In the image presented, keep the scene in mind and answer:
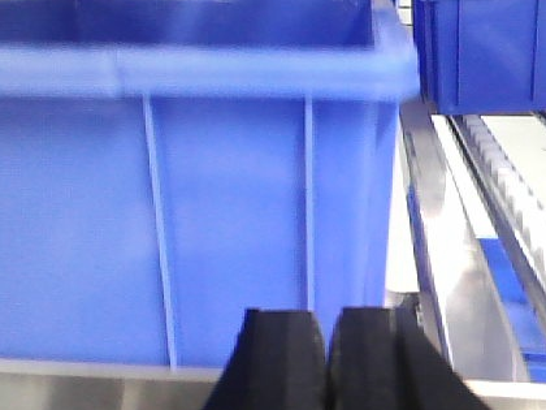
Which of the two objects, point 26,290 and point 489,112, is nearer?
point 26,290

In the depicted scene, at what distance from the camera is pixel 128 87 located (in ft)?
0.88

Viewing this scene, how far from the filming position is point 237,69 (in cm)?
26.1

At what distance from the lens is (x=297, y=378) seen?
92 mm

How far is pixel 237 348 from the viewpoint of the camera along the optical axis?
0.10m

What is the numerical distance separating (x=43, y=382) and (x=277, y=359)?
9.73 inches

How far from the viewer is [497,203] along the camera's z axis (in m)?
0.57

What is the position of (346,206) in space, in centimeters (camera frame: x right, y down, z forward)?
(3.2, 0.1, 28.2)

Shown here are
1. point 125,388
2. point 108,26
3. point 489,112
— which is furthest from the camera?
point 489,112

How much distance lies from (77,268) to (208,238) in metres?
0.06

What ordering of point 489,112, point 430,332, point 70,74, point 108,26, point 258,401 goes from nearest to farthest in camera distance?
point 258,401 → point 70,74 → point 430,332 → point 108,26 → point 489,112

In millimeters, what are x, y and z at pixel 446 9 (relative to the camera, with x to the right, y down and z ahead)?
(220, -248, 794)

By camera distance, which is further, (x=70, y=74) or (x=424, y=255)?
(x=424, y=255)

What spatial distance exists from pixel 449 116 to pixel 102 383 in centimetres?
65.2

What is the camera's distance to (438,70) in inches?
32.64

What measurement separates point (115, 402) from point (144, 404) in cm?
1.4

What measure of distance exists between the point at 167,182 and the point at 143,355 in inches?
3.60

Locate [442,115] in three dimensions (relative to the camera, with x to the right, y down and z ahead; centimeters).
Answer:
(22.7, -12.0, 84.5)

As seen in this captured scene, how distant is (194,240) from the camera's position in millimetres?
297

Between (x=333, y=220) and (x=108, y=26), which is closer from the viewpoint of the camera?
(x=333, y=220)

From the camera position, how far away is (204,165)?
11.10 inches

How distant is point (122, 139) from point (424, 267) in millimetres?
232

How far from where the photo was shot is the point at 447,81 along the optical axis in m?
0.84
